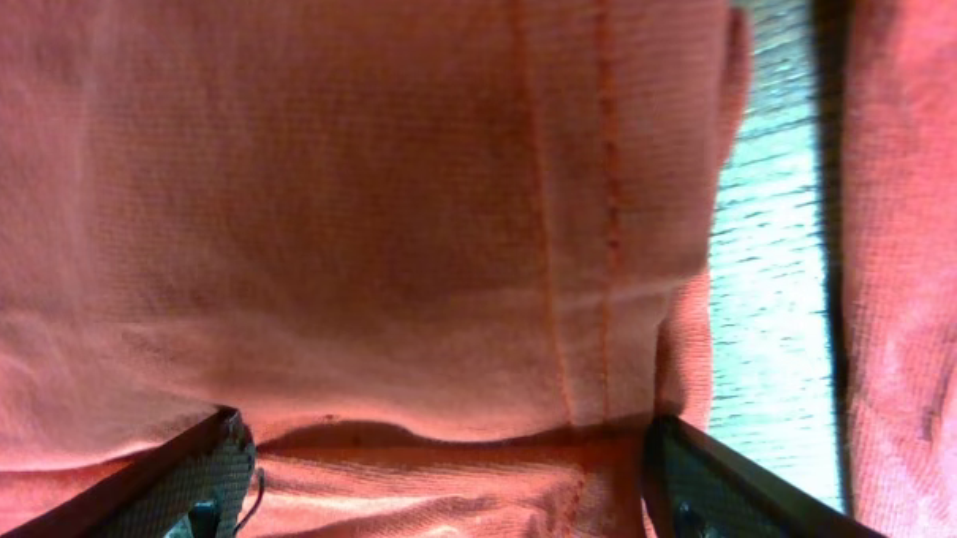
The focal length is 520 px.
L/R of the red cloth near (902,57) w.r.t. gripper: right
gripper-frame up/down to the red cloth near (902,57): up 67 millimeters
